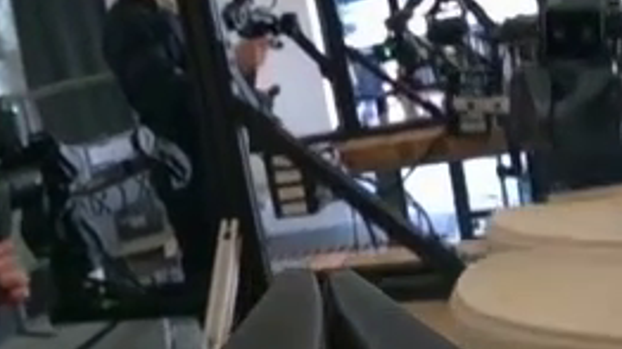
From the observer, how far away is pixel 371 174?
5.816 feet

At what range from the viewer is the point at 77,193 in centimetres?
88.0

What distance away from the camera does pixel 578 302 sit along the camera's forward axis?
0.285m

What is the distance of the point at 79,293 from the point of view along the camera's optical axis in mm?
911

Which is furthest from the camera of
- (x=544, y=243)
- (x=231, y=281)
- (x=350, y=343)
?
(x=231, y=281)

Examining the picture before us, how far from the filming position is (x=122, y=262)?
3.078ft

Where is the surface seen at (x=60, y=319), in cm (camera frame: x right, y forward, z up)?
(-30.5, 92.2, -17.6)

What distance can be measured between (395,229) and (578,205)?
40.5cm

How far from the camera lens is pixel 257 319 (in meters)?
0.086

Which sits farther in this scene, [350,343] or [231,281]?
[231,281]

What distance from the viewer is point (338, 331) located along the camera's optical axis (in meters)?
0.089

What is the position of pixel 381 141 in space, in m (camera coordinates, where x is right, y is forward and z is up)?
(0.156, 1.768, 0.076)

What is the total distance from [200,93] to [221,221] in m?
0.137

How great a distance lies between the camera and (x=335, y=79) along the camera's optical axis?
239.6 centimetres

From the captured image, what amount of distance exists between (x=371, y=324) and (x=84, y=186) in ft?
2.797

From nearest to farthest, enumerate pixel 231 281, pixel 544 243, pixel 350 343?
pixel 350 343, pixel 544 243, pixel 231 281

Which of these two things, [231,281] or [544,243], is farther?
[231,281]

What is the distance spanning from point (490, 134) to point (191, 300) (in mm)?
442

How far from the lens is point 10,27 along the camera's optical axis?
10.076ft

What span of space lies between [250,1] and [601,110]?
5.175 ft

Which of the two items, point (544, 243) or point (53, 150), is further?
point (53, 150)

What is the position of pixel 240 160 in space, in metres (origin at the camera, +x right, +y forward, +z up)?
(-0.074, 0.800, 0.015)
